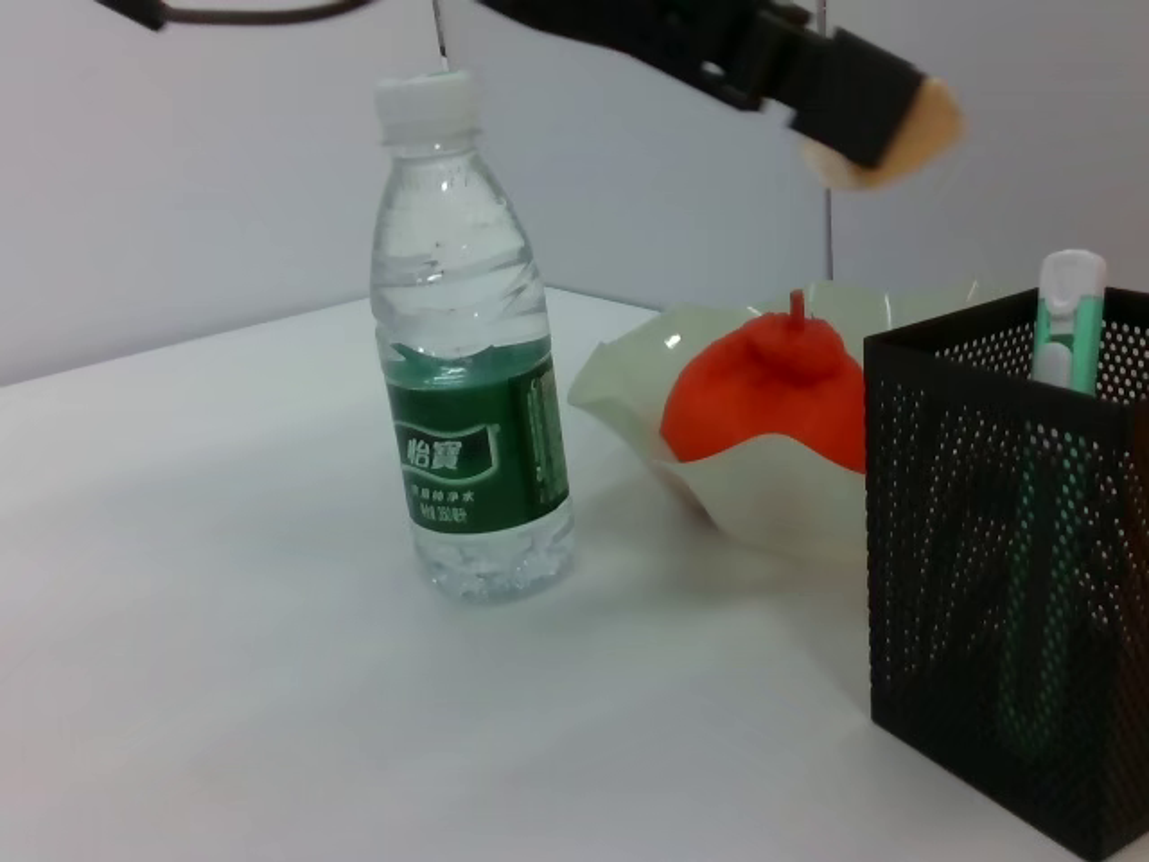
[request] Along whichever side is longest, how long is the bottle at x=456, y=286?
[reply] approx. 180 mm
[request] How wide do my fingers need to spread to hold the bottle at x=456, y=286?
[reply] approx. 58 mm
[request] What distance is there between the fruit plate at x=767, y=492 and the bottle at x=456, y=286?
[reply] approx. 123 mm
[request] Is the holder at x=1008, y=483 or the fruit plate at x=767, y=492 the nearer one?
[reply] the holder
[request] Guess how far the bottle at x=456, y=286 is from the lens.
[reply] approx. 354 mm
